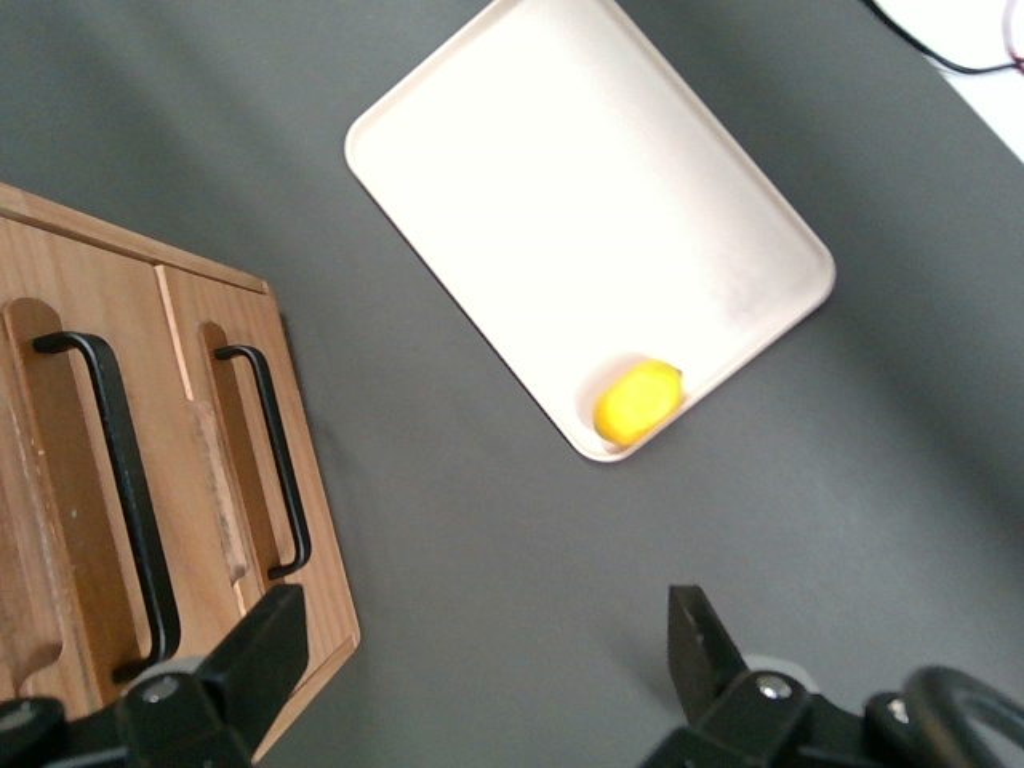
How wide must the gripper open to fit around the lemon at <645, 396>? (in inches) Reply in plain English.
From the image, the width of the lemon at <645, 396> is estimated at 1.9 in.
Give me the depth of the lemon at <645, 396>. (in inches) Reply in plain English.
The scene depth at the lemon at <645, 396> is 19.4 in.
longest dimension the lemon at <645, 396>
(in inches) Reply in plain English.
Lengthwise, the lemon at <645, 396> comes in at around 3.2 in.
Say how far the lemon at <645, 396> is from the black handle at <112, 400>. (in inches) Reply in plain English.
The vector from the lemon at <645, 396> to the black handle at <112, 400> has a length of 14.0 in.
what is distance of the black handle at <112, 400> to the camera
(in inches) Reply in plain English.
In this image, the depth of the black handle at <112, 400> is roughly 11.6 in.
